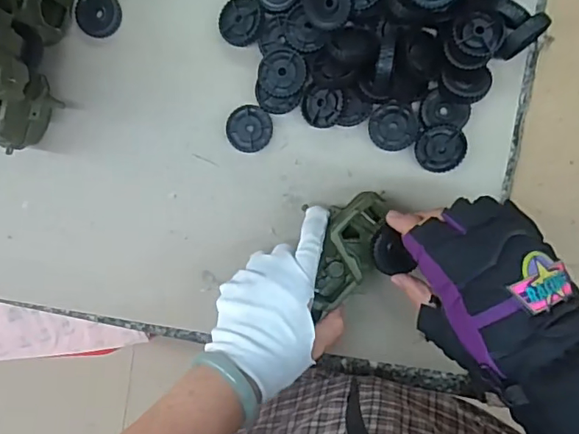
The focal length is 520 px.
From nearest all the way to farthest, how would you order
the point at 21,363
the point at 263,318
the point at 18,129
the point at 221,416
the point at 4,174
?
the point at 221,416 < the point at 263,318 < the point at 18,129 < the point at 4,174 < the point at 21,363

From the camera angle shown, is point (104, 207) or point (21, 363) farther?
point (21, 363)

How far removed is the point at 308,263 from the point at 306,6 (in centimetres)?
22.8

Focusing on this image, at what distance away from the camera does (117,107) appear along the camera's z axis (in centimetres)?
51.7

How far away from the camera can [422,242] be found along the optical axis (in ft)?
1.228

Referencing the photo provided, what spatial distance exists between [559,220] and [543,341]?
0.641ft

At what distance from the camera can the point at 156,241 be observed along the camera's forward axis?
0.519 meters

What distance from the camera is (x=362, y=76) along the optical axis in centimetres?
47.9

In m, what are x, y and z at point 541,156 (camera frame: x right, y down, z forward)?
(0.228, -0.054, 0.498)

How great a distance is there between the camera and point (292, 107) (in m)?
0.505

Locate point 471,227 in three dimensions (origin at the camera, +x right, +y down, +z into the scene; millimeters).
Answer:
(126, 8, 375)

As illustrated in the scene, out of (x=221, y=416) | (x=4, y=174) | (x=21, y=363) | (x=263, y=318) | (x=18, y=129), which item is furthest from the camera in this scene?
(x=21, y=363)

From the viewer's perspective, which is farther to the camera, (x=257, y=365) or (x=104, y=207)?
(x=104, y=207)

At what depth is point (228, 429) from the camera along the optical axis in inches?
13.96

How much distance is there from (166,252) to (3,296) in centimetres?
19.1

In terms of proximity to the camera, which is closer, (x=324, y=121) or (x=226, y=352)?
(x=226, y=352)

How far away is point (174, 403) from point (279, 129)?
0.274 metres

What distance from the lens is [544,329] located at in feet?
1.115

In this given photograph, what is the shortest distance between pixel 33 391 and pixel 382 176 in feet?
6.084

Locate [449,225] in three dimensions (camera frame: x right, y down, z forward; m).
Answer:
(0.113, 0.007, 0.380)

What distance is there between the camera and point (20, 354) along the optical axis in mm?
787

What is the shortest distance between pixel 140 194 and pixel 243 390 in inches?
9.58

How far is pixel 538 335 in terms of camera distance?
0.339m
